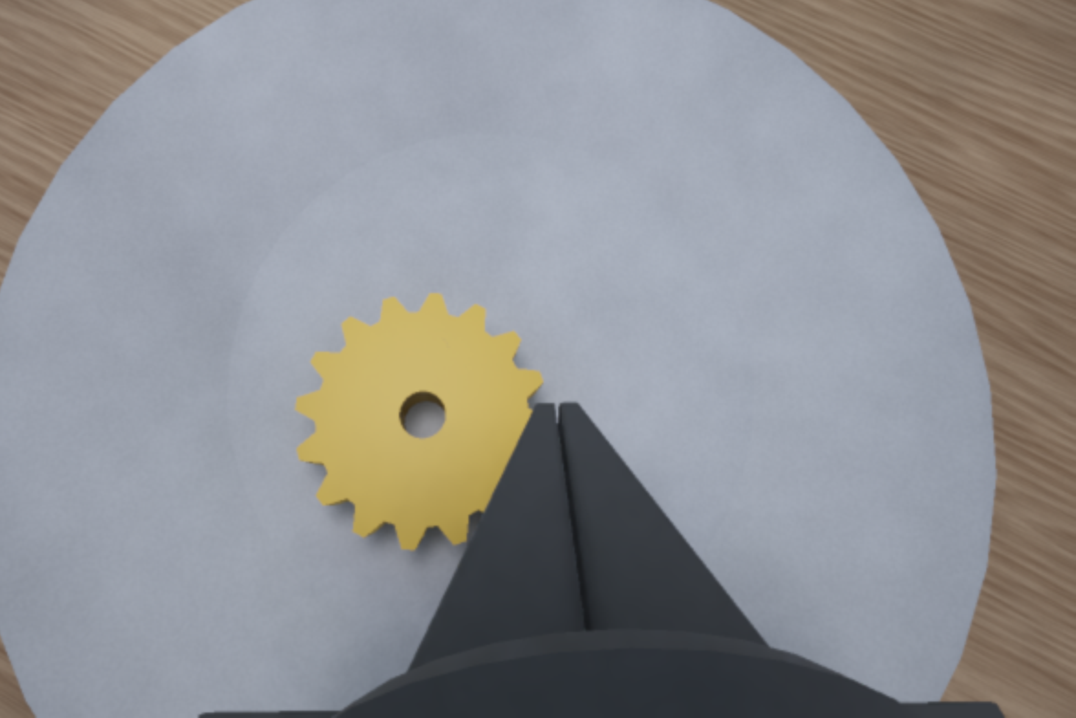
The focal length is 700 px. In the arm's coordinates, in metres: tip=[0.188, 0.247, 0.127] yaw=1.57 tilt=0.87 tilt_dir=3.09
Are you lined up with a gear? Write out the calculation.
Gear: pixel (377, 400)
Where the gripper would land, going straight down: (532, 441)
Offset right in the image ≈ -0.035 m
Offset up in the image ≈ 0.008 m
Image right, in the arm's axes = (cos(yaw), sin(yaw)) = (cos(1.57), sin(1.57)) = (0.001, 1.000)
Image up, in the arm's axes = (-sin(yaw), cos(yaw)) = (-1.000, 0.001)
Move = offset right × image right + offset up × image up = -0.035 × (0.001, 1.000) + 0.008 × (-1.000, 0.001) = (-0.008, -0.035) m
New position = tip + move = (0.188, 0.247) + (-0.008, -0.035) = (0.180, 0.212) m
Distance to move = √((-0.008)² + (-0.035)²) = 0.036 m
Lined up (within 0.02 m)? 0.036 ≥ 0.02, so no
